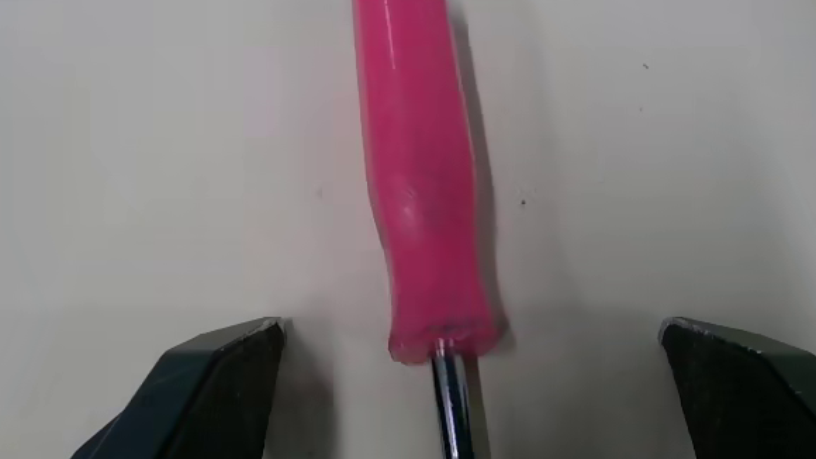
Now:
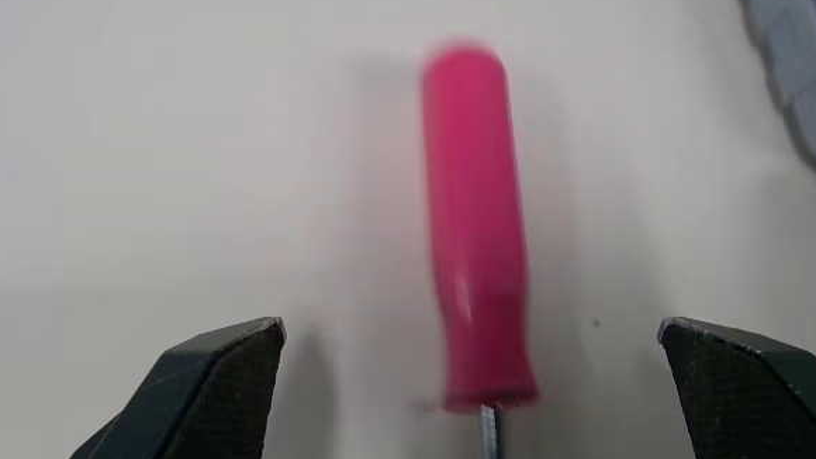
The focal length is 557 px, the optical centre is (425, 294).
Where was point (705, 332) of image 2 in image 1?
on the gripper
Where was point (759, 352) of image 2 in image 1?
on the gripper
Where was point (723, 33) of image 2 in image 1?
out of view
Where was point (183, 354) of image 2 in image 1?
on the gripper
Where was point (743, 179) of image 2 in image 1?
out of view
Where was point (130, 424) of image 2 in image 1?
on the gripper
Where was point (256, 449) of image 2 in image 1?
on the gripper
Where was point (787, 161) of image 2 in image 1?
out of view
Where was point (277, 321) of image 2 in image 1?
on the gripper
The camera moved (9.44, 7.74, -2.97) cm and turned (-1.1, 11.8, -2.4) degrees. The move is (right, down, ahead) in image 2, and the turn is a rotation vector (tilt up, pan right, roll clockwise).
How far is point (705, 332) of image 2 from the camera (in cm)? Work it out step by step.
In image 1: it moves with the camera, so can't triangulate
Depth by eye: about 8.7 cm
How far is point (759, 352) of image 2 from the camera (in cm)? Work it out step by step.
In image 1: it moves with the camera, so can't triangulate
Depth by eye: about 7.4 cm
